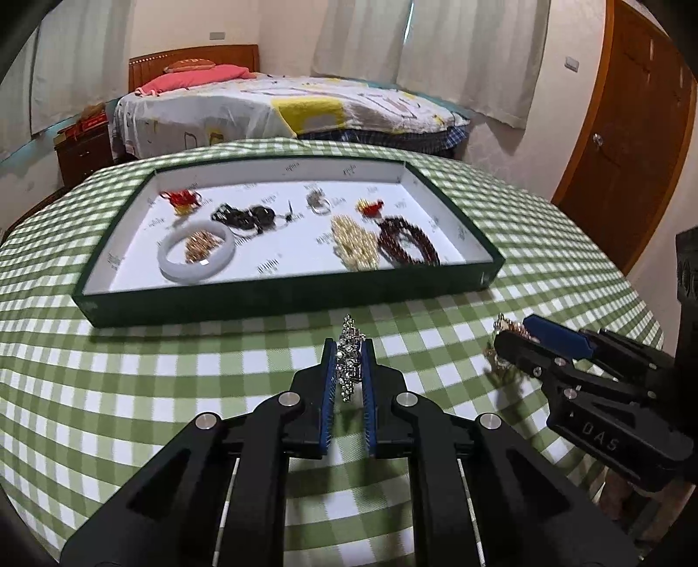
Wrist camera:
Question: Which of these two is further from the camera: pixel x=377, y=277, pixel x=170, y=92?
1: pixel x=377, y=277
2: pixel x=170, y=92
Answer: 2

Question: Would you say pixel x=274, y=407 or pixel x=121, y=310 is farther from the camera?
1: pixel x=274, y=407
2: pixel x=121, y=310
Answer: 2

Question: Tell me how far it is between pixel x=450, y=391 and pixel x=274, y=407.
1: 2.6 inches
2: 8.4 inches
3: 4.6 inches
4: 1.4 inches
Answer: 3

Question: Not the pixel distance, the real one: how far is pixel x=552, y=205 from pixel x=121, y=310?
1: 30.6 inches
2: 15.6 inches
3: 8.0 inches
4: 59.8 inches
Answer: 1

Question: Please estimate how far pixel x=170, y=92 lies from pixel x=377, y=277.
1: 75.1 inches
2: 153.4 inches
3: 36.8 inches
4: 18.0 inches
Answer: 1

Question: Give the depth of pixel x=450, y=391 relative to the camera.
1: 1.5 inches
2: 2.4 inches
3: 3.7 inches
4: 5.8 inches
Answer: 4

Question: depth of pixel x=552, y=205
1: 75.2 inches
2: 19.8 inches
3: 38.6 inches
Answer: 2

Question: How far into the scene is pixel x=307, y=407, counting from the camera?
1: 8.7 inches
2: 1.7 inches
3: 3.0 inches
4: 5.1 inches
Answer: 3

